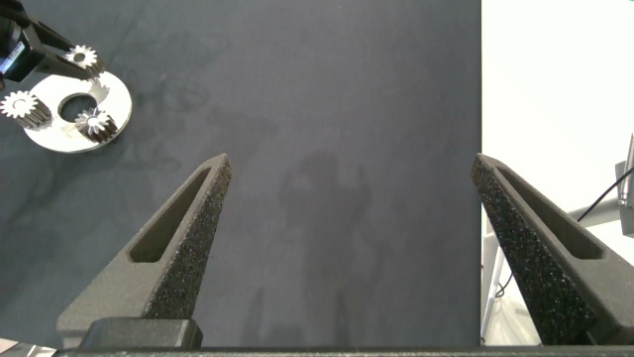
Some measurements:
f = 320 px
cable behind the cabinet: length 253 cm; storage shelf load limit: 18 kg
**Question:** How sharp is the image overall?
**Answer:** Fairly clear, slightly soft

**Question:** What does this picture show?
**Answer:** It shows a robot gripper's view of a dark surface, with a pale ring-shaped plate holding small metal gears in the upper left.

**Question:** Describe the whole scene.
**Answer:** Two dark gripper fingers reach in from the lower left and right over a mostly empty dark surface. In the upper left, a pale round plate with a hole in the middle carries small toothed gears, and a black gripper-like part reaches in beside it. A bright white area runs along the right side, with a thin black cable and some metal parts near the edge.

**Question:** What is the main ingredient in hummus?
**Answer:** Chickpeas

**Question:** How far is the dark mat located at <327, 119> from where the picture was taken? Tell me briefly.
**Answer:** 51.9 centimetres.

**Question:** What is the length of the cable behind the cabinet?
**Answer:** The cable behind the cabinet is 253 cm long.

